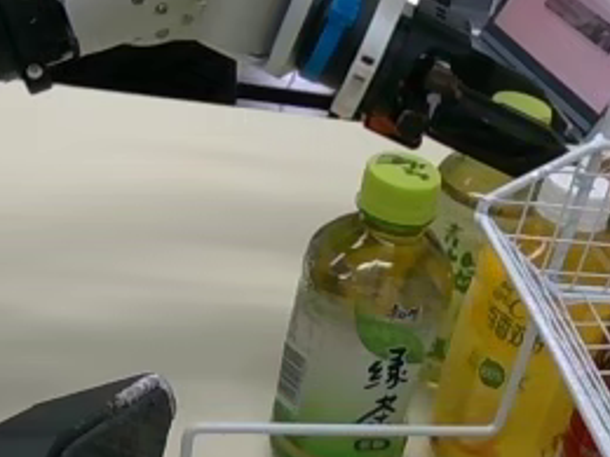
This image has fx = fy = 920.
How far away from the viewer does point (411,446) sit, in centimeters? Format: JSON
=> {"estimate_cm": 42.0}
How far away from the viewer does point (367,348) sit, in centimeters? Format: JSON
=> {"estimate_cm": 35.0}
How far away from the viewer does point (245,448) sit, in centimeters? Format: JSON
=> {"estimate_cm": 40.7}
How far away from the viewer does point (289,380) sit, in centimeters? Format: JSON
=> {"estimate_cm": 37.8}
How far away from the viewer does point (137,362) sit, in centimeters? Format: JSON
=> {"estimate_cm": 44.8}
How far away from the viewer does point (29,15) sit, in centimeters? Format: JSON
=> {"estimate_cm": 37.4}
